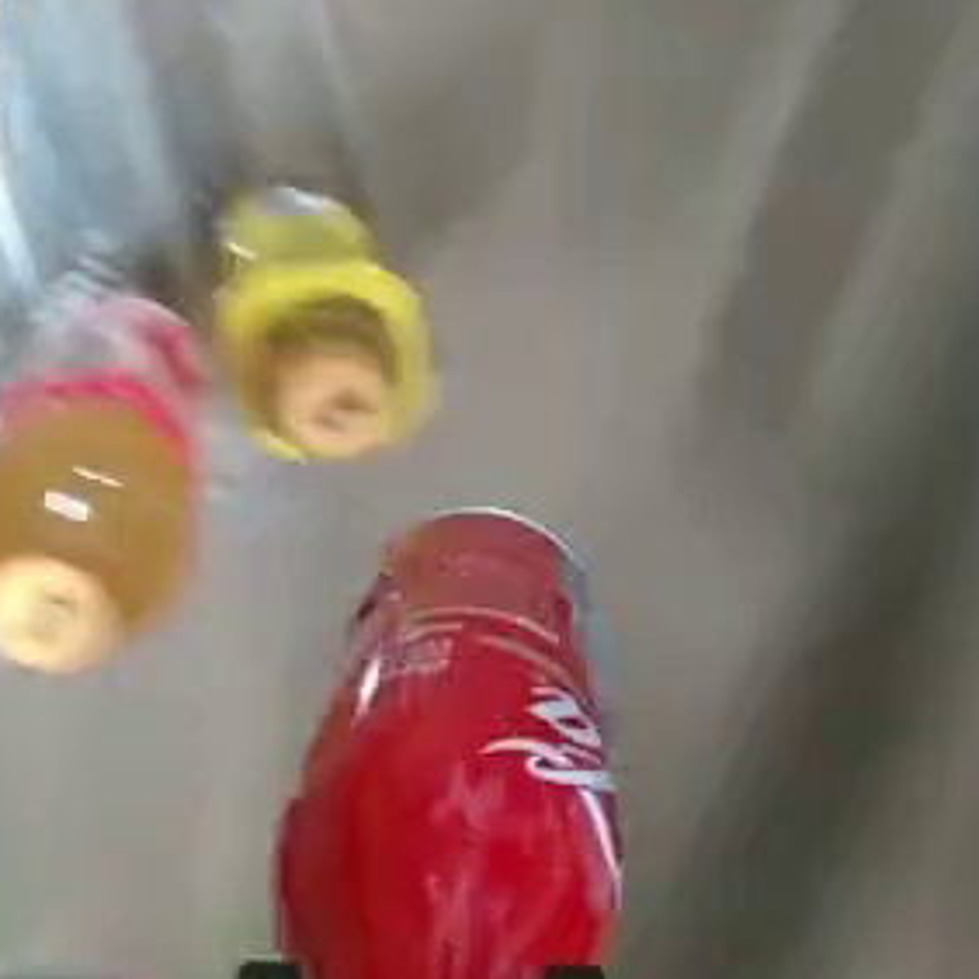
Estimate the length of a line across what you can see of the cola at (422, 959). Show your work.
Actual span ≈ 3.5 cm
Endpoints: (285, 953), (593, 968)
Span in the image = √((593 − 285)² + (968 − 953)²) = 308 px
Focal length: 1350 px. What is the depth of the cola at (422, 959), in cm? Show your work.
Distance from the camera = focal length × actual span / span in the image = 1350 × 3.5 / 308 = 15.3 cm
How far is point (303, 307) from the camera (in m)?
0.403
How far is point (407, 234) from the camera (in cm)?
57.4
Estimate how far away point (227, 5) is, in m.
0.525
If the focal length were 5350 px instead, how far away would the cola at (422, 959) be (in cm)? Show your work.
Distance from the camera = focal length × actual span / span in the image = 5350 × 3.5 / 308 = 60.8 cm
